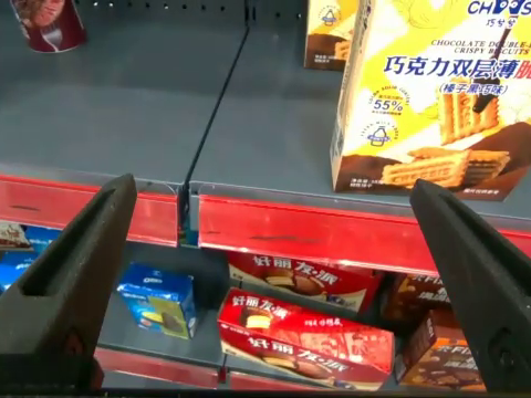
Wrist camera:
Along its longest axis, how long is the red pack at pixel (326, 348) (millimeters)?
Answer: about 239 millimeters
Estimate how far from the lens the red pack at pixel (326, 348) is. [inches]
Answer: about 19.4 inches
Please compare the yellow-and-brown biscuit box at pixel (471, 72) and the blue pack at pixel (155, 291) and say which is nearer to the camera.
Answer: the yellow-and-brown biscuit box
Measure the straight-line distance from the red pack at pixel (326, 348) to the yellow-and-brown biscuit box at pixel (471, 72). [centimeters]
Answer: about 41.1 centimeters
